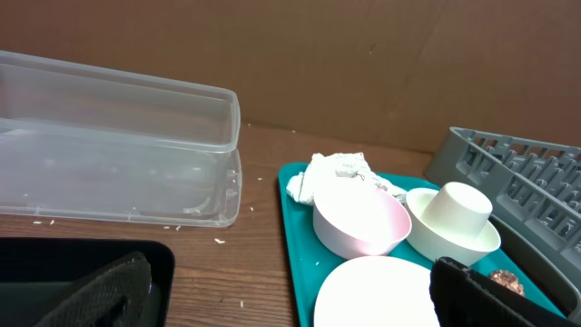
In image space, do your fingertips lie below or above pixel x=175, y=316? The fingertips appear above pixel x=175, y=316 in the picture.
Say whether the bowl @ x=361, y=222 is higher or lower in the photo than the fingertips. The bowl @ x=361, y=222 is higher in the photo.
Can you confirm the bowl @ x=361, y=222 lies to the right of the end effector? yes
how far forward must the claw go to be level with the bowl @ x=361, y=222 9 inches from the fingertips.
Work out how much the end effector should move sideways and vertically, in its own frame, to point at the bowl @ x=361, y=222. Go 4 inches to the right and 6 inches down.
